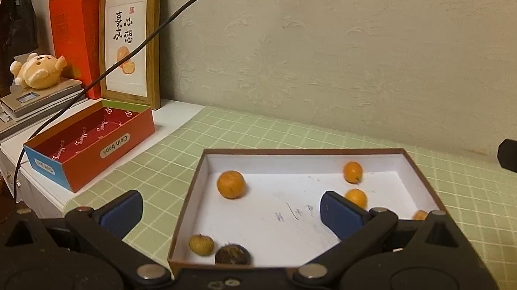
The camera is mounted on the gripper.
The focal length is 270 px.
Query: the red box @ (74, 9) or the shallow white box @ (275, 221) nearer to camera
Answer in a sentence.
Result: Of the red box @ (74, 9) and the shallow white box @ (275, 221), the one in front from the camera's view is the shallow white box.
Query: Could you tell me whether the small dimpled orange citrus fruit @ (230, 183) would fit into a gap 2 cm wide? (Y/N)
Result: N
Query: I'd like to know which is nearer the camera: the small dimpled orange citrus fruit @ (230, 183) or the plush toy. Answer in a sentence.
Result: Of the small dimpled orange citrus fruit @ (230, 183) and the plush toy, the camera is closer to the small dimpled orange citrus fruit.
